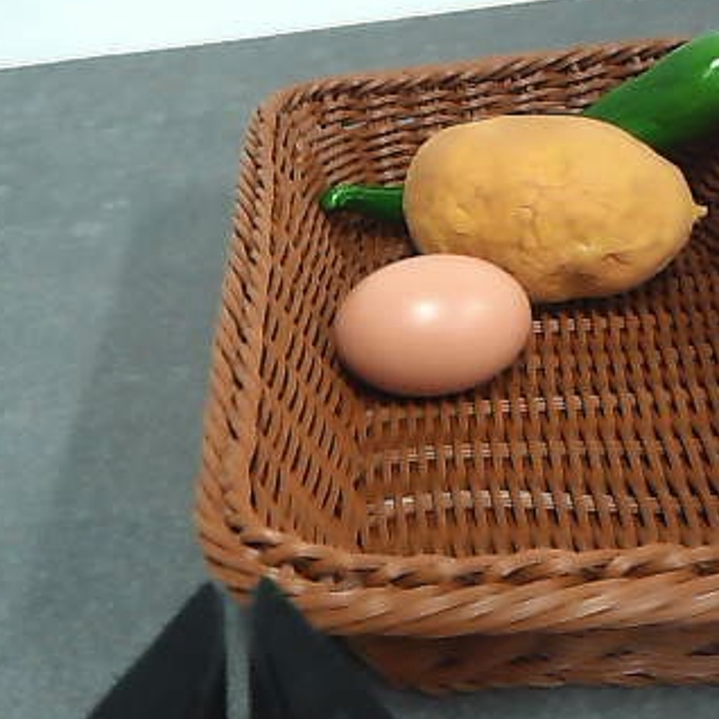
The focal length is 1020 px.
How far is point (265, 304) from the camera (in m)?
0.288
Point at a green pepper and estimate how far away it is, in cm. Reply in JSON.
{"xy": [686, 89], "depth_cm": 36.2}
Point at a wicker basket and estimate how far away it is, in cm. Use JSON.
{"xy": [582, 582], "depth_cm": 19.2}
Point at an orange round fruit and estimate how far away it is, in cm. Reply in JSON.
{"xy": [548, 202], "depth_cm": 32.1}
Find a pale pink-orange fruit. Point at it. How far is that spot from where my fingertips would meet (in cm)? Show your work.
Where the fingertips would meet: pixel (246, 611), depth ≈ 12.3 cm
Pale pink-orange fruit: pixel (435, 322), depth ≈ 30.1 cm
Forward = object depth - fingertip depth = 30.1 - 12.3 = 17.8 cm
Right of the fingertips ≈ 5.7 cm
Down from the fingertips ≈ -4.2 cm
Distance = √(forward² + right² + down²) = √(17.8² + 5.7² + (-4.2)²) = 19.2 cm
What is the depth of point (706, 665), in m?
0.228
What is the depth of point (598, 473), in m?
0.289
